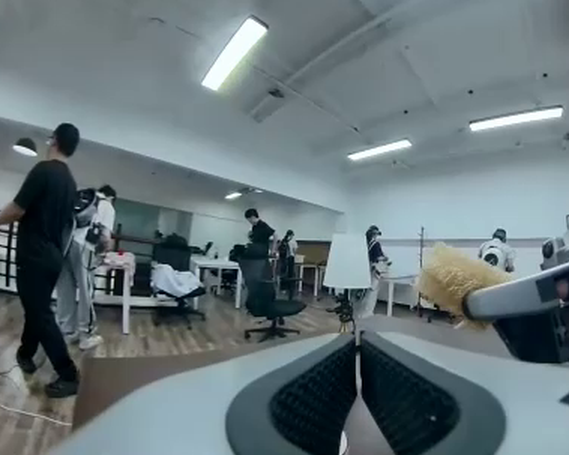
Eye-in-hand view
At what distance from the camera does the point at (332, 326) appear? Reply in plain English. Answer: The distance between the camera and the point at (332, 326) comes out to 10.2 feet.
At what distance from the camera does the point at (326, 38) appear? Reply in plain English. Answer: The distance between the camera and the point at (326, 38) comes out to 7.5 feet.
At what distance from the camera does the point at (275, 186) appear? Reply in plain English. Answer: The distance between the camera and the point at (275, 186) comes out to 14.7 feet.
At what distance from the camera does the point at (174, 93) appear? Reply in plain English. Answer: The distance between the camera and the point at (174, 93) comes out to 11.2 feet.
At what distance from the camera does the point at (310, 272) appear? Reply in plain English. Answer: The distance between the camera and the point at (310, 272) comes out to 19.3 feet.
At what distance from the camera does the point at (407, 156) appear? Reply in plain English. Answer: The distance between the camera and the point at (407, 156) comes out to 13.1 feet.
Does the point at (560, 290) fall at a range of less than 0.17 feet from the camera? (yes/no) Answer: No.
